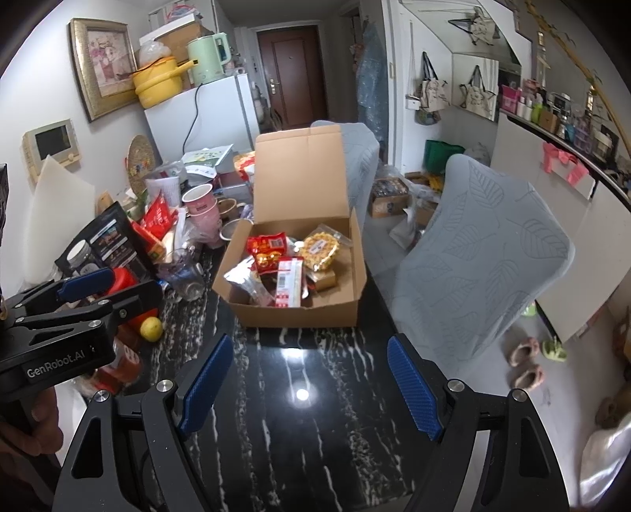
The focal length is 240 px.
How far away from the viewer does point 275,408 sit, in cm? It's about 36.1 cm away.
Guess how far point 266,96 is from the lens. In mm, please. Depth: 2986 mm.
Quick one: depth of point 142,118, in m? 0.823 m from the camera.
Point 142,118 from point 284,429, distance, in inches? Estimated: 54.5 in.
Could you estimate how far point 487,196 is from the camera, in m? Looks like 0.491 m.
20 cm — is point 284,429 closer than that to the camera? no
